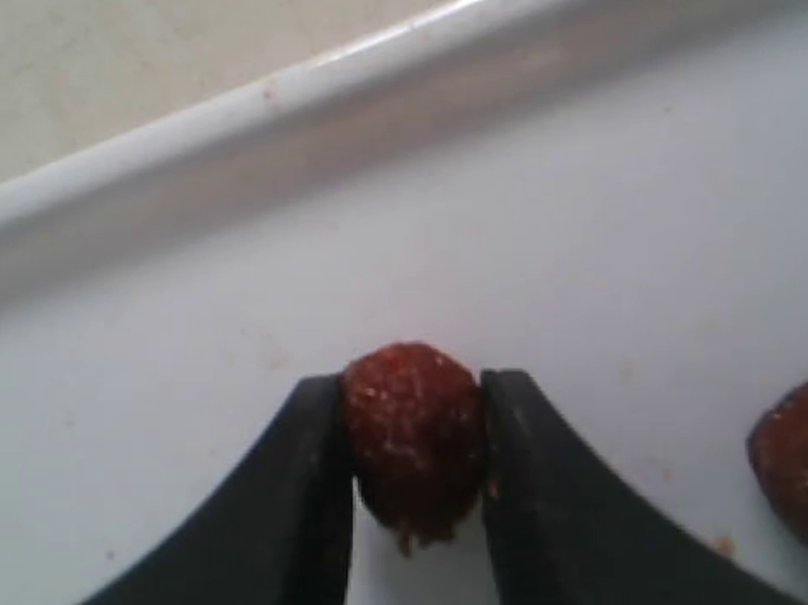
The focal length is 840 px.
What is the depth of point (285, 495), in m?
0.085
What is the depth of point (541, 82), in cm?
12.9
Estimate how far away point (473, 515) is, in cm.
13.2
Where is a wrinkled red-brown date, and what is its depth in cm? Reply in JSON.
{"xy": [413, 411], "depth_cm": 10.6}
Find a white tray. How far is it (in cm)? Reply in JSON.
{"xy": [645, 174], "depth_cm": 12.8}
